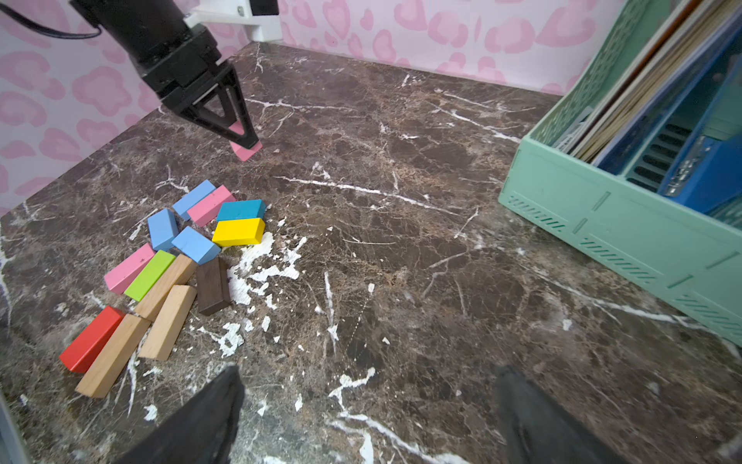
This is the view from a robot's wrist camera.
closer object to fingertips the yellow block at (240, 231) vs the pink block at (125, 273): The yellow block
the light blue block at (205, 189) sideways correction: Left 250 millimeters
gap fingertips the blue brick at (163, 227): 396 millimeters
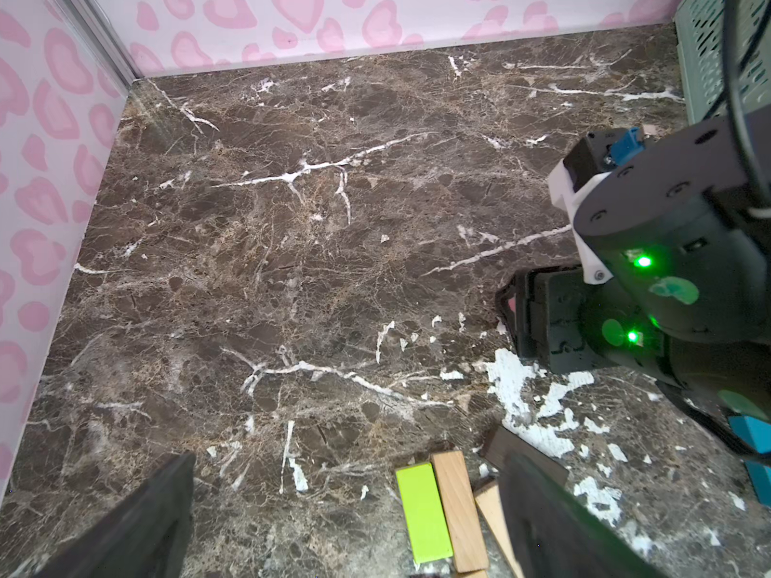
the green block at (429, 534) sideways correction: Right 64 millimeters
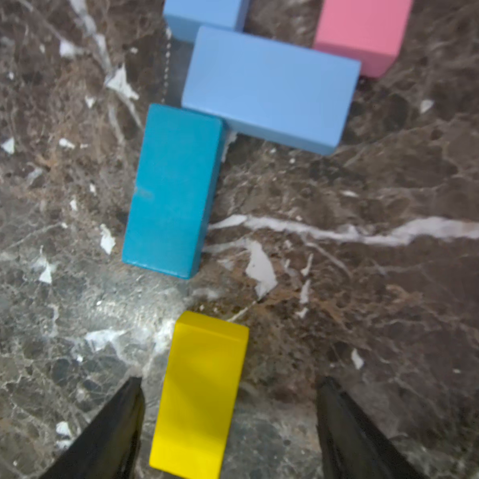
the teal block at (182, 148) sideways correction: Left 19 millimeters
